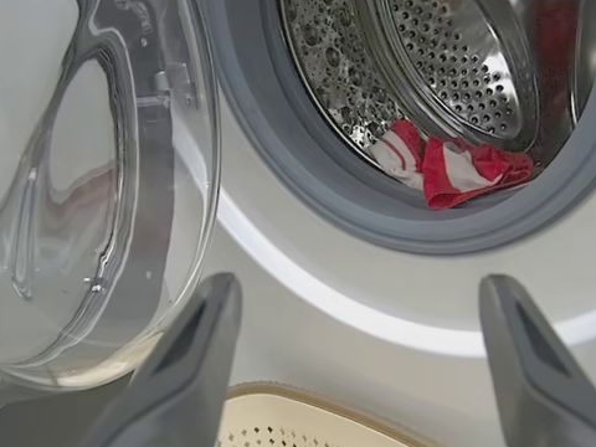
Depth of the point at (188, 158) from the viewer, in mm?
The range from the camera to the point at (188, 158) is 329 mm.

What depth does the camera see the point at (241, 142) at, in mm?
The range from the camera to the point at (241, 142) is 487 mm.

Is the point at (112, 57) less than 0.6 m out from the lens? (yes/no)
yes

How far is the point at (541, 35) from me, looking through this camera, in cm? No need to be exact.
The distance from the camera to the point at (541, 35) is 65 cm.

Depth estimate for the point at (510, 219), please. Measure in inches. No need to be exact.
The depth of the point at (510, 219) is 15 in.

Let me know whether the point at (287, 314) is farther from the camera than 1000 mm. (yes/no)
no

